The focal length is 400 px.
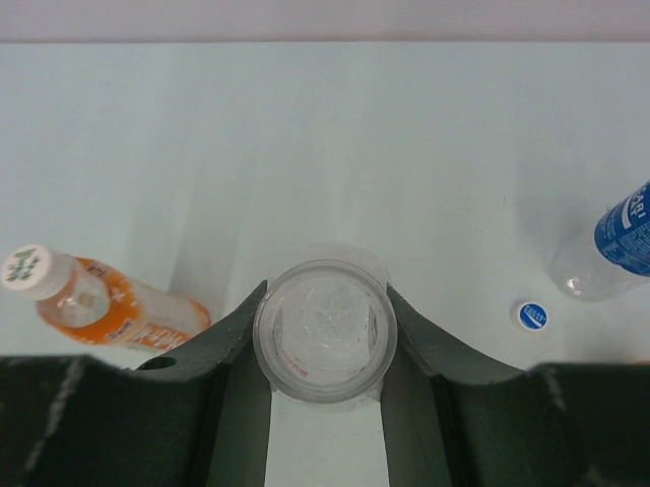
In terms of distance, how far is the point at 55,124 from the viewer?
54.3cm

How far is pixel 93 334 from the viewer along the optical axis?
0.258m

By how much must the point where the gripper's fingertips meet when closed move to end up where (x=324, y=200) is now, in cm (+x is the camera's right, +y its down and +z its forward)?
(-0.5, -6.9, 31.1)

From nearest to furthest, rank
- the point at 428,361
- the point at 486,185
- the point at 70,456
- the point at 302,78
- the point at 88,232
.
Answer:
the point at 70,456, the point at 428,361, the point at 486,185, the point at 88,232, the point at 302,78

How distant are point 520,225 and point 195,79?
18.01 inches

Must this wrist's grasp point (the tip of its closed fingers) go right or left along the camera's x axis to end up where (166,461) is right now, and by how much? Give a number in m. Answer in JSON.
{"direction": "left", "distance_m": 0.021}

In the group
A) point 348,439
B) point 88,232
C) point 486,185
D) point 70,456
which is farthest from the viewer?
point 88,232

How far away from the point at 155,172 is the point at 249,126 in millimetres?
131

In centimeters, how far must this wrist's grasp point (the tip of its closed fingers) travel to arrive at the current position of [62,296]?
18.4

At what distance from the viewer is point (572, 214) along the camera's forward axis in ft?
1.393

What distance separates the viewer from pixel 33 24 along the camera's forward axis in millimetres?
584

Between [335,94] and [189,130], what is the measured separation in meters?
0.195

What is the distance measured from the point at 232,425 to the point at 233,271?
377 millimetres

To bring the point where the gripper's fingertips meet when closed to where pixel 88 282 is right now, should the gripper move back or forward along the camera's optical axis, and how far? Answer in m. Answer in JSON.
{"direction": "forward", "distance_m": 0.100}

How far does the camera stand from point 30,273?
21.9cm

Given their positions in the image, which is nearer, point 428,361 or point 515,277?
point 428,361

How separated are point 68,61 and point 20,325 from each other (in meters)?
0.390

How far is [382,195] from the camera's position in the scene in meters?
0.455

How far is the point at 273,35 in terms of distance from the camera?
0.554 metres

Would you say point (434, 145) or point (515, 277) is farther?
point (434, 145)

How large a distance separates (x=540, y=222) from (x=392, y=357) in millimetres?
392

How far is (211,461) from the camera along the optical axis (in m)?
0.068

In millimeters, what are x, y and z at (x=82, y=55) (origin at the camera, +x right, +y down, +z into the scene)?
(-366, -283, 583)

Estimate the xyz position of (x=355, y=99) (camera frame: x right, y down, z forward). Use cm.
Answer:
(3.4, -18.6, 50.5)

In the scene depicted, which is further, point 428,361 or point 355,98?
point 355,98

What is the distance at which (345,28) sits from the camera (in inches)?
21.06

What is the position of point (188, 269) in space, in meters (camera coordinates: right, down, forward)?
(-0.159, 0.026, 0.447)
